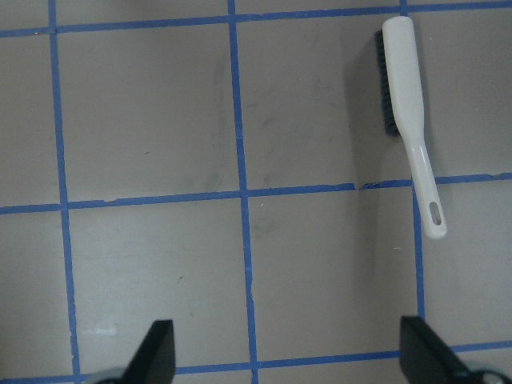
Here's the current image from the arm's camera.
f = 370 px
> side-to-side offset of the brush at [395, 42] from fingertips
No need to be exact. Don't use digits.
Right: one hundred fifty-eight millimetres.
> What distance along the pointing axis separates the jaws from the brush? No need to be exact. Don't use digits.
Three hundred eighteen millimetres.
